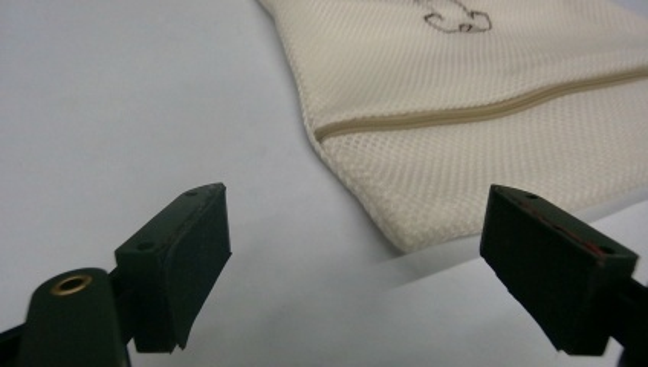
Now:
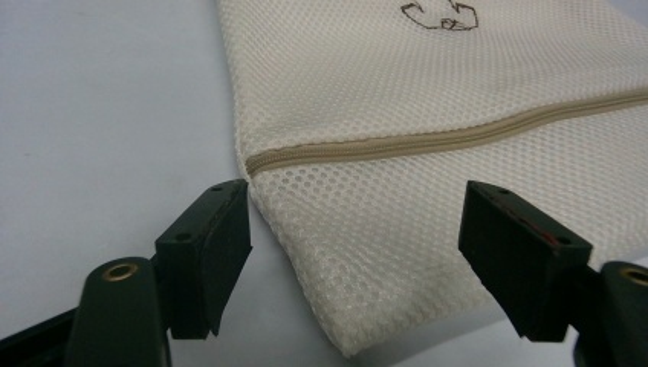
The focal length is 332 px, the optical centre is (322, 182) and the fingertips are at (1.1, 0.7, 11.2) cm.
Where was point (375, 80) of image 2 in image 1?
[408, 71]
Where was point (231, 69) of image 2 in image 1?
[294, 69]
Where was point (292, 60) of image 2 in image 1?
[340, 60]
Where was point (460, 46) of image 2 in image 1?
[477, 44]
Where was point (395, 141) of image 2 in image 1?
[429, 115]
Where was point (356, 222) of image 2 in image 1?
[406, 170]
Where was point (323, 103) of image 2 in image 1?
[369, 89]
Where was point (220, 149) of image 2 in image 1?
[292, 126]
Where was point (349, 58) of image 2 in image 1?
[385, 57]
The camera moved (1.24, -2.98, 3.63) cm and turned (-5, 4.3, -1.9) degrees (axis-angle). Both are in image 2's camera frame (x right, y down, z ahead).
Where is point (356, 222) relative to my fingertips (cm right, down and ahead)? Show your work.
Match in image 1: (406, 170)
Lens distortion: small
With the camera's turn undone = (406, 170) rotated by (5, -4.3, 1.9) degrees = (381, 144)
Parallax in y = 144 - 222 = -78 px
Pixels from centre = 144 - 182 = -38 px
Depth = (focal length * move down - pixels from centre * move ahead) / parallax = (332 * (-2.98) - (-38) * 3.63) / (-78) = (-989.36 - (-137.94)) / (-78) = -851.42 / (-78) = 10.9 cm
Right of the camera = (x - centre x) * depth / focal length = (356 - 322) * 10.9 / 332 = 1.1 cm
Down from the camera = (y - centre y) * depth / focal length = (222 - 182) * 10.9 / 332 = 1.3 cm
From the fingertips = (right, down, depth) - fingertips = (1.1, 1.3, 10.9) - (1.1, 0.7, 11.2) = (0.0, 0.6, -0.3) cm
Would closing now pinch that exact spot? yes
